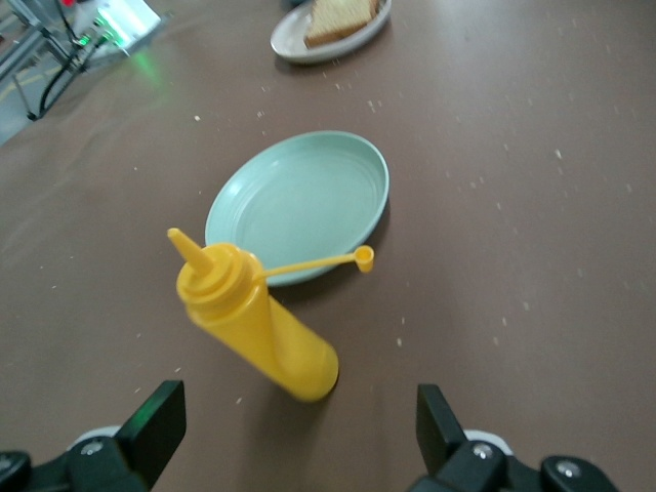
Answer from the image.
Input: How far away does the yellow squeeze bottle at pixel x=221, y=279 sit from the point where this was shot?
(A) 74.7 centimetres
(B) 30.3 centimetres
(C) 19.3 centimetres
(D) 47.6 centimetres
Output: (C) 19.3 centimetres
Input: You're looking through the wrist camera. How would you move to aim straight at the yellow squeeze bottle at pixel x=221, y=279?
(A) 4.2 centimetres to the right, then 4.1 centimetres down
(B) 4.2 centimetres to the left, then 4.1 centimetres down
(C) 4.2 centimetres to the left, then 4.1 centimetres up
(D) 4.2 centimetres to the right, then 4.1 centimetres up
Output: (C) 4.2 centimetres to the left, then 4.1 centimetres up
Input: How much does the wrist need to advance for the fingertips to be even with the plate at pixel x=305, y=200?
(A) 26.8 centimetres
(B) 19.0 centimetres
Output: (A) 26.8 centimetres
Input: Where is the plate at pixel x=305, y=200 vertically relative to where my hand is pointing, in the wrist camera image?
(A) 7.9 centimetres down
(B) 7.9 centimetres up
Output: (B) 7.9 centimetres up
